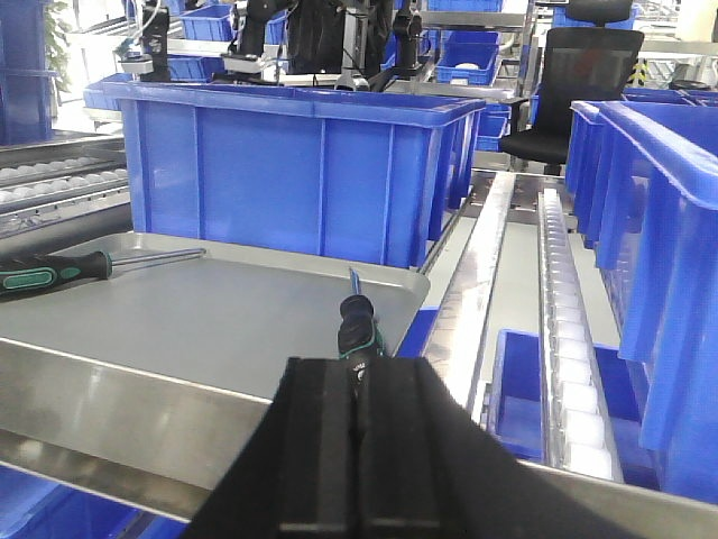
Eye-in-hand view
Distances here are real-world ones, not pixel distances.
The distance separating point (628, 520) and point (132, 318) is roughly 352 millimetres.
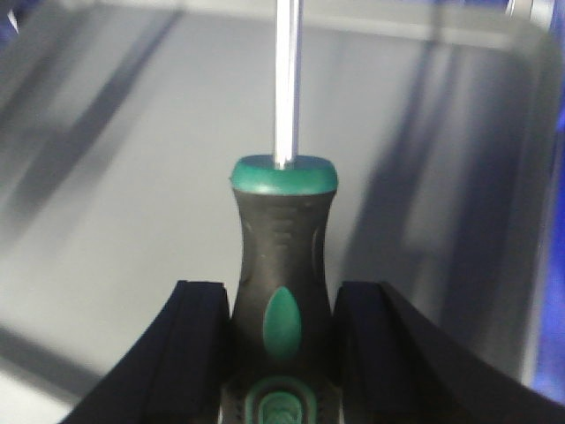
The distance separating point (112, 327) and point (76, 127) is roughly 127 millimetres.
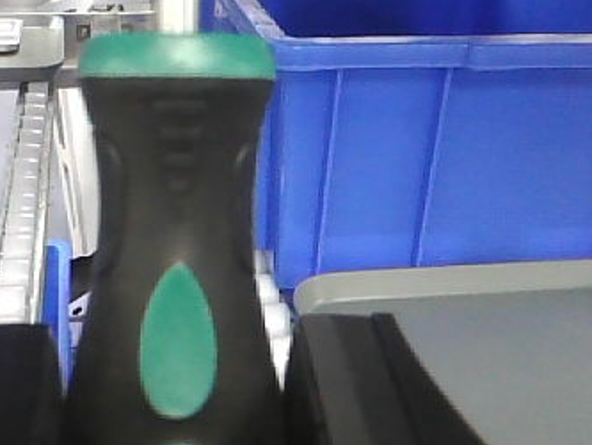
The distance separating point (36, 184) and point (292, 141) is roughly 283 millimetres.
